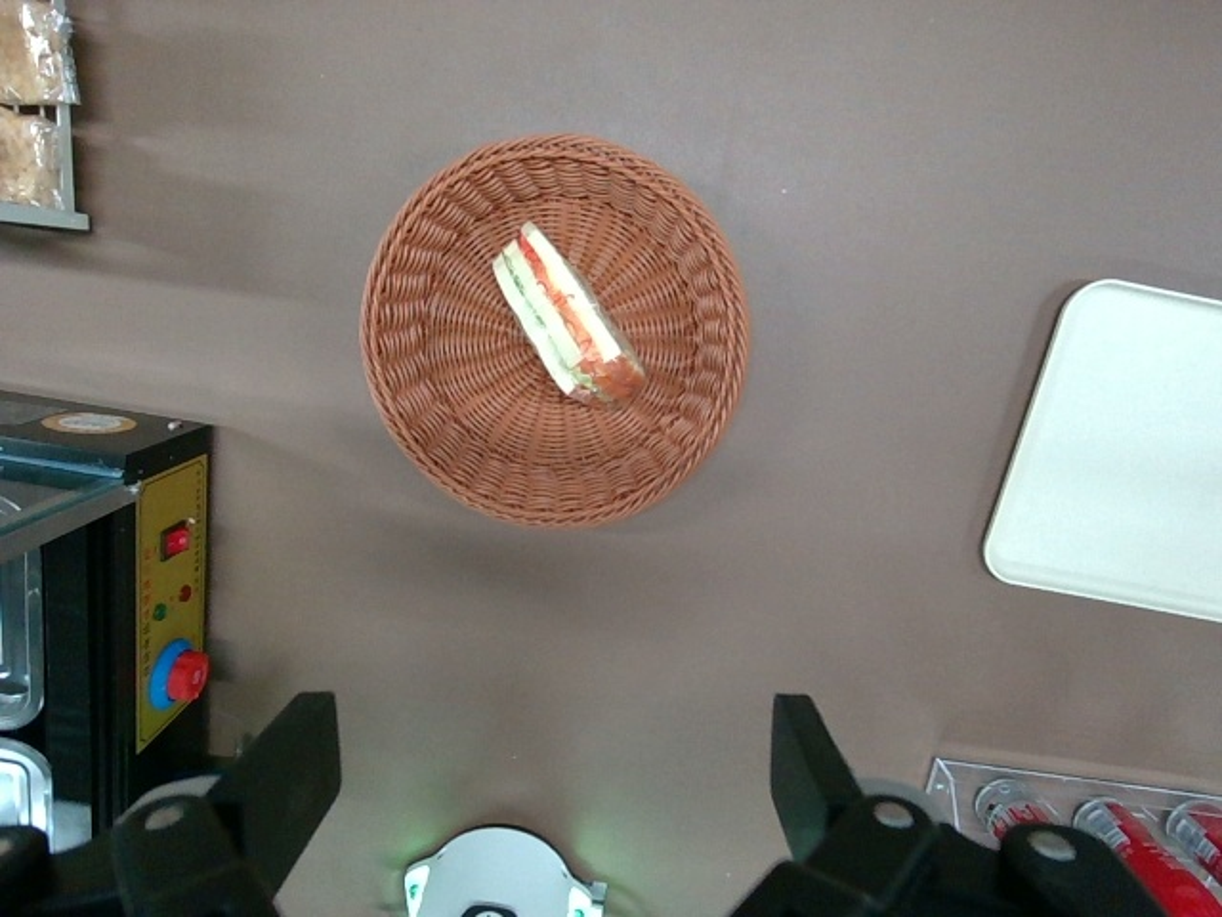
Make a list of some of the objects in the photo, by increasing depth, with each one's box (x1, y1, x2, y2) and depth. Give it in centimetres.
wrapped sandwich: [493, 224, 645, 405]; 49.1 cm
black yellow machine: [0, 392, 212, 848]; 49.8 cm
gray metal rack: [0, 0, 90, 231]; 56.3 cm
brown wicker basket: [361, 136, 748, 527]; 60.7 cm
red soda can: [1073, 797, 1222, 917]; 61.2 cm
white rectangular tray: [983, 281, 1222, 621]; 63.4 cm
red soda can: [974, 778, 1060, 841]; 68.9 cm
clear plastic bin: [926, 758, 1222, 898]; 70.3 cm

